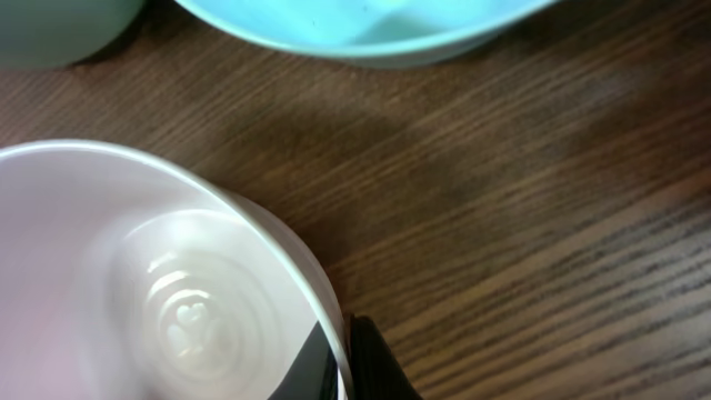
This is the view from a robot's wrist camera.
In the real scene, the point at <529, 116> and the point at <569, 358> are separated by three inches, point to point.
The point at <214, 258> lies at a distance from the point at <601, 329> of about four inches.
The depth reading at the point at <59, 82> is five inches.
